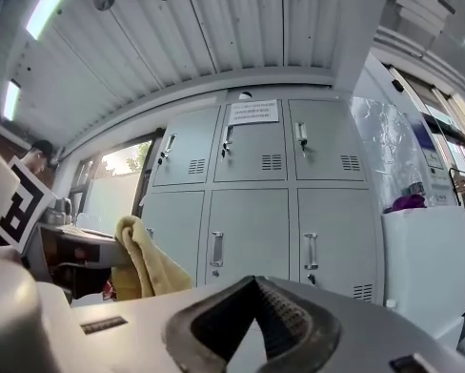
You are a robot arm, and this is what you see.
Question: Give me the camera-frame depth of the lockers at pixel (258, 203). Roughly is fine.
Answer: I'd estimate 18 in.

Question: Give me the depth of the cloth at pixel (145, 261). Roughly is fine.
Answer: I'd estimate 5 in.

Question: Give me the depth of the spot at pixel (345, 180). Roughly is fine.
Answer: I'd estimate 16 in.

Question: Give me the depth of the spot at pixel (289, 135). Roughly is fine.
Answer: I'd estimate 20 in.

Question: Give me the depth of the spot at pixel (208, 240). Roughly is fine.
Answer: I'd estimate 18 in.

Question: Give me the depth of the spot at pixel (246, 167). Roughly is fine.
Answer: I'd estimate 20 in.

